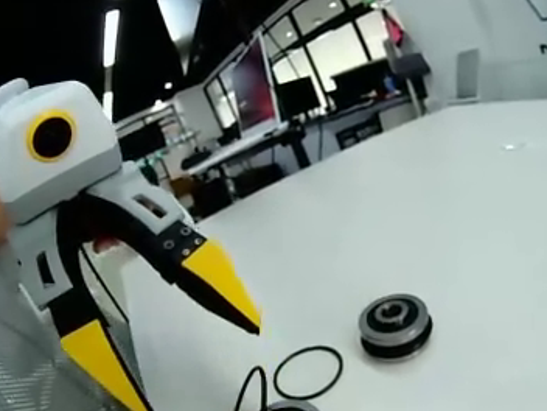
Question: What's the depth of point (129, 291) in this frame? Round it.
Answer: about 17 inches

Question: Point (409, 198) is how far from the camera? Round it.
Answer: about 15 inches

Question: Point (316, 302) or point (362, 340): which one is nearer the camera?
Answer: point (362, 340)

